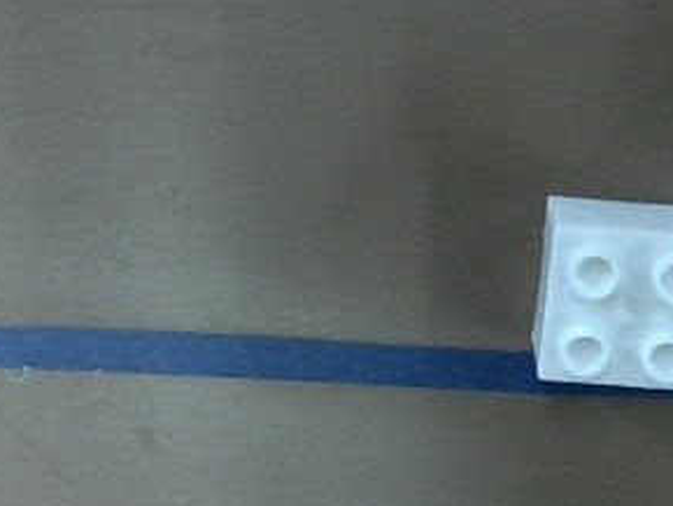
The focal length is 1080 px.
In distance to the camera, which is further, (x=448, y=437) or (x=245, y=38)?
(x=448, y=437)

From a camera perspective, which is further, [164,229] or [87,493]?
[87,493]

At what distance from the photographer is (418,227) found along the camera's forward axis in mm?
221

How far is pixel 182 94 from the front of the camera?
0.711ft

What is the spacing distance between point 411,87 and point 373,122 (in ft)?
0.033

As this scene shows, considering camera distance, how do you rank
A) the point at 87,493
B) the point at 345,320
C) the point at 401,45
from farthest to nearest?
the point at 87,493
the point at 345,320
the point at 401,45

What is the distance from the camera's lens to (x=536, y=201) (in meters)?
0.216

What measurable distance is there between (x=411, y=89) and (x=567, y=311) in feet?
0.172

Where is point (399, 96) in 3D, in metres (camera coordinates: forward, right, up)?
(0.212, 0.012, 0.030)

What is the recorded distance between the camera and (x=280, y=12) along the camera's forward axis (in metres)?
0.209

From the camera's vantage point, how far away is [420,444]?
0.779 ft

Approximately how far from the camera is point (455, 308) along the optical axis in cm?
22.6

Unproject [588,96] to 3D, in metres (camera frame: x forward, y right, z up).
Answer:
(0.208, 0.049, 0.031)

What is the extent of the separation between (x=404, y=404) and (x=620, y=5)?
0.311 feet

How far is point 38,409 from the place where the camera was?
24.4 centimetres

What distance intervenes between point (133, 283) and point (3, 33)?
0.054 m

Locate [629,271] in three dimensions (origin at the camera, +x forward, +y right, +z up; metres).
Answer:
(0.198, 0.055, -0.003)

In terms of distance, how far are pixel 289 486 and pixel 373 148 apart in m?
0.080

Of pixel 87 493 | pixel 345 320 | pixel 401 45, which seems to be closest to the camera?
pixel 401 45

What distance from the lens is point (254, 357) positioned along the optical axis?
23.4 cm

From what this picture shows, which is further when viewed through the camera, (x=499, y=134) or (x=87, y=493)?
(x=87, y=493)

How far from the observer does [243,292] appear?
0.753 ft

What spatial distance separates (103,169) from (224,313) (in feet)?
0.124
